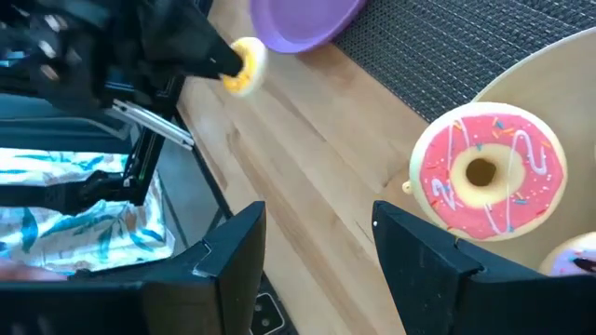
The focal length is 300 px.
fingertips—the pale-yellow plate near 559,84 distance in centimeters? 16.9
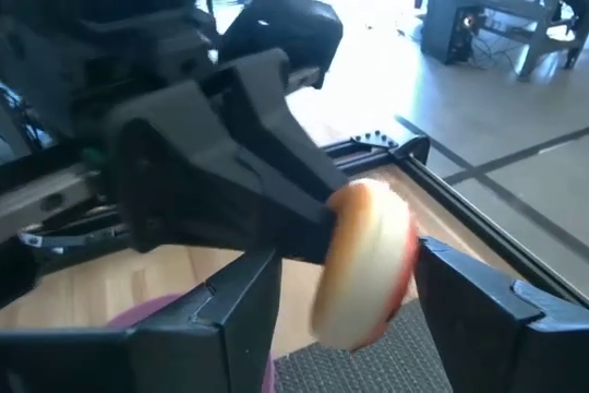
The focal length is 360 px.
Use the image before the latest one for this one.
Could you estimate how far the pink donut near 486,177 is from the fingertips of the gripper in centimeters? 12.4
